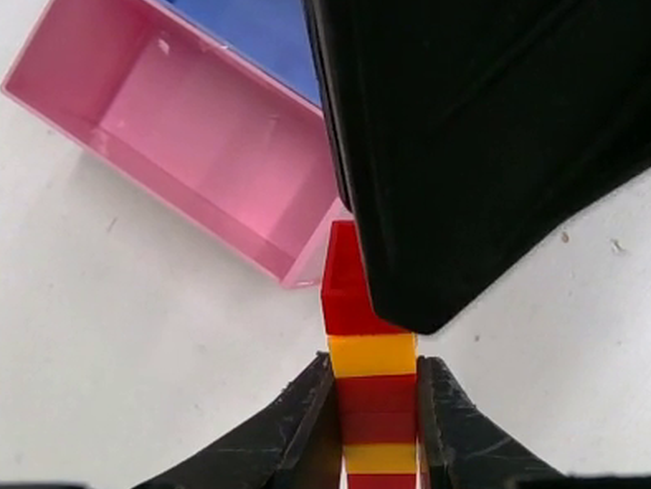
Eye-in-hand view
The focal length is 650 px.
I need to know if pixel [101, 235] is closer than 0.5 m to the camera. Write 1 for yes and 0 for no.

1

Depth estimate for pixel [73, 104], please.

0.363 m.

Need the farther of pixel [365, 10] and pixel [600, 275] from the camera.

It's pixel [600, 275].

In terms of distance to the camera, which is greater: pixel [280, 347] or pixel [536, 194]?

Pixel [280, 347] is more distant.

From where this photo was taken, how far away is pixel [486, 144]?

It's 0.078 m away.

